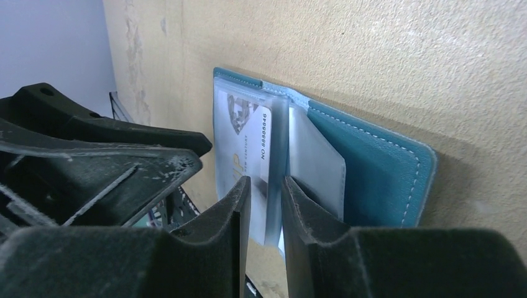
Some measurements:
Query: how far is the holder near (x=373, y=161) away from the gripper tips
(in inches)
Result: 2.5 inches in a straight line.
